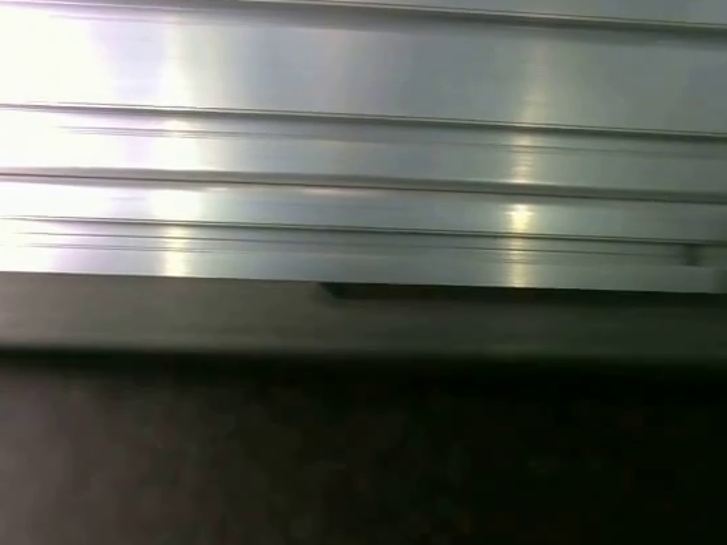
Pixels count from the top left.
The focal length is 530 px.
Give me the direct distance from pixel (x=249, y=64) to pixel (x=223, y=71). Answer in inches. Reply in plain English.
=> A string stretched from pixel (x=249, y=64) to pixel (x=223, y=71) would measure 0.4 inches.
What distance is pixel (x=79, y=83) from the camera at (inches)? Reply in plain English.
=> Looking through the camera, pixel (x=79, y=83) is about 7.3 inches away.
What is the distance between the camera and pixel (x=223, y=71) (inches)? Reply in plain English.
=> Pixel (x=223, y=71) has a depth from the camera of 7.5 inches.
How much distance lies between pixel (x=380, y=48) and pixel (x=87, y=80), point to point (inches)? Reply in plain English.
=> In the real scene, pixel (x=380, y=48) and pixel (x=87, y=80) are separated by 4.2 inches, point to point.
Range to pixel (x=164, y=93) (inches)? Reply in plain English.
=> The estimated depth of pixel (x=164, y=93) from the camera is 7.5 inches.
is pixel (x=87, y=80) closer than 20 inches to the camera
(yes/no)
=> Yes.
